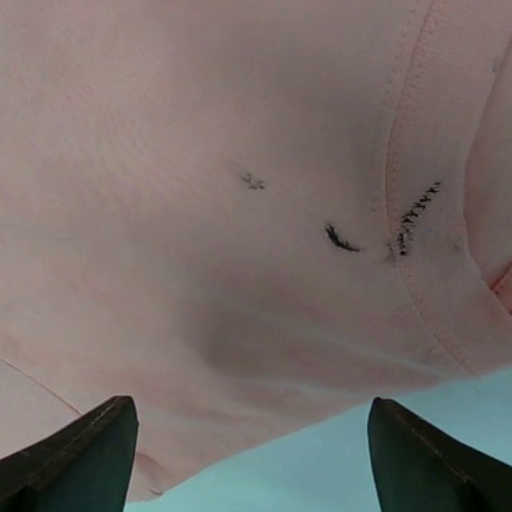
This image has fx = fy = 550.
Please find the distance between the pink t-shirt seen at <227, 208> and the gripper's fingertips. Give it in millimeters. 56mm
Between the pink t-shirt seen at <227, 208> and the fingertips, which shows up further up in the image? the pink t-shirt seen at <227, 208>
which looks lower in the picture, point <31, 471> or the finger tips point <31, 471>
